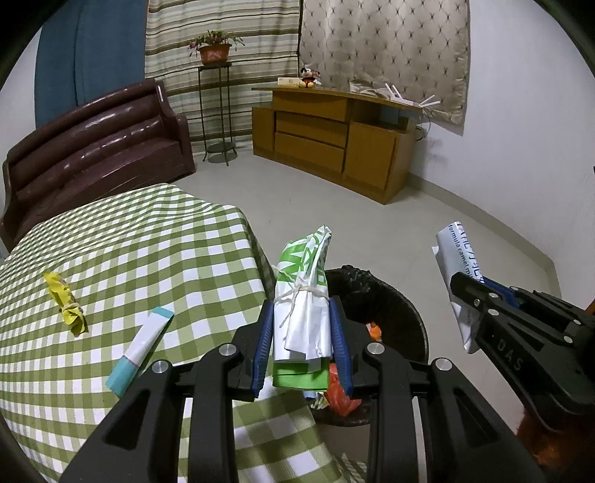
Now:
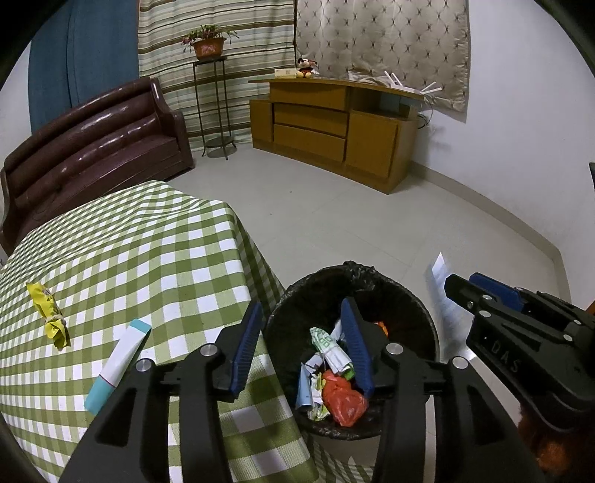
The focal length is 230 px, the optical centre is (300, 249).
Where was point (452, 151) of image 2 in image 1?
[449, 163]
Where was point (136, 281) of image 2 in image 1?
[157, 273]
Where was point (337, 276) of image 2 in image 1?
[335, 279]
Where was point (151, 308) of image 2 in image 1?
[174, 297]
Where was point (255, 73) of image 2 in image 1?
[259, 81]
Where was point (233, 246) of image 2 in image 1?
[247, 246]
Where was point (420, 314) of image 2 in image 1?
[411, 315]
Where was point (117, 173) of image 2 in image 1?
[119, 173]
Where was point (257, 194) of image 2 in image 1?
[257, 200]
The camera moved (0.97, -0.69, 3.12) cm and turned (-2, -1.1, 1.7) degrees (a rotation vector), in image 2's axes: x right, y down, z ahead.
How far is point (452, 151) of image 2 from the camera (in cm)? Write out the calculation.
In image 1: (449, 163)
Lens distortion: too large to triangulate
Estimated depth ≈ 129.7 cm
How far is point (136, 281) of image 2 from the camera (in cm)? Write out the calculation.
In image 1: (157, 273)
Lens distortion: too large to triangulate
Estimated depth ≈ 16.1 cm
